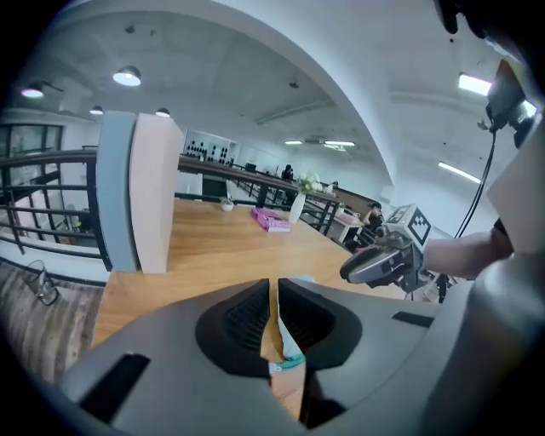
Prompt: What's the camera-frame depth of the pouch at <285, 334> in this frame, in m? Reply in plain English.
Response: I'd estimate 0.21 m.

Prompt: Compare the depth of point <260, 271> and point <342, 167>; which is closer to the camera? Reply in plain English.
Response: Point <260, 271> sits closer.

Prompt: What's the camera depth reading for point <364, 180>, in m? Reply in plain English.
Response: 4.09 m or so.

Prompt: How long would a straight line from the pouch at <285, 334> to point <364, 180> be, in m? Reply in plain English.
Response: The distance is about 5.33 m.

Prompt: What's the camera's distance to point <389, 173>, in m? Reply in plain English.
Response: Point <389, 173> sits about 2.58 m away.

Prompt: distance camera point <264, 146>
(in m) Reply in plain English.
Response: That's 5.57 m.

